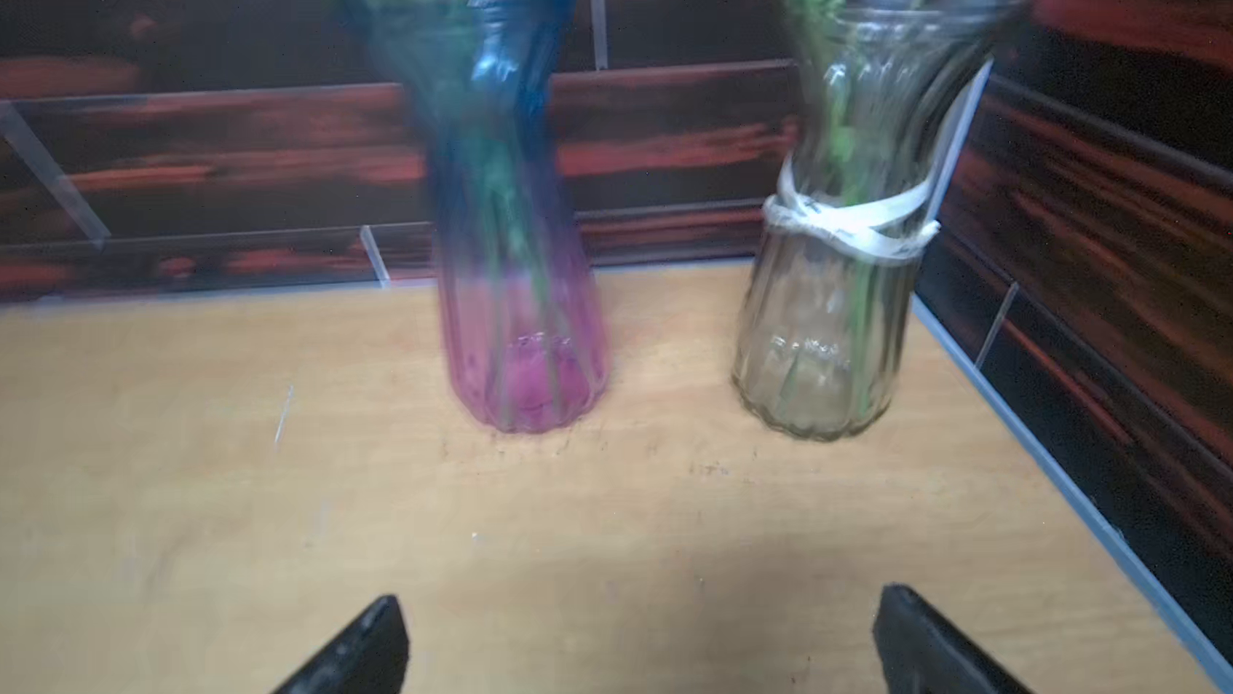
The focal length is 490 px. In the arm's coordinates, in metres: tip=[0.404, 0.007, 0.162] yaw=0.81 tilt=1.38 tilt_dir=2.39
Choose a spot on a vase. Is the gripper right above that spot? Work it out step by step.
Vase: pixel (888, 61)
Spot straight below the gripper: below the picture
Offset right in the picture: about 0.106 m
Offset up in the picture: about 0.181 m
Picture right, in the arm's axes = (cos(yaw), sin(yaw)) = (cos(0.81), sin(0.81)) = (0.689, 0.724)
Picture up, in the arm's axes = (-sin(yaw), cos(yaw)) = (-0.724, 0.689)
Move = offset right * picture right + offset up * picture up = 0.106 * (0.689, 0.724) + 0.181 * (-0.724, 0.689) = (-0.058, 0.201) m
Goal = tip + move = (0.404, 0.007) + (-0.058, 0.201) = (0.346, 0.208) m
Distance to move = sqrt((-0.058)^2 + 0.201^2) = 0.209 m
Lined up (within 0.02 m)? 0.209 >= 0.02, so no
